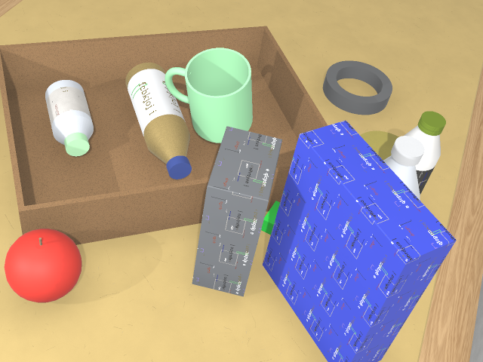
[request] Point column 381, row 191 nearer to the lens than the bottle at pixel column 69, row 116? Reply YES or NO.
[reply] YES
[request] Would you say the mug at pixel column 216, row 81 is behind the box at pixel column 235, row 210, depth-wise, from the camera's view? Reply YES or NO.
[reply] YES
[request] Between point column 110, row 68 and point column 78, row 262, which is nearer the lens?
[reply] Point column 78, row 262
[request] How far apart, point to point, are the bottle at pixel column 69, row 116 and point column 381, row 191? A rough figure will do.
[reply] 433mm
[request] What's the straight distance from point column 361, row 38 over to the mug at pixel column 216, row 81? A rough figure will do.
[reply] 381mm
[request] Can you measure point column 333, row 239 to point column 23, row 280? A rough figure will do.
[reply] 313mm
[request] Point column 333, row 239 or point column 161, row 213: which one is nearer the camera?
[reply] Point column 333, row 239
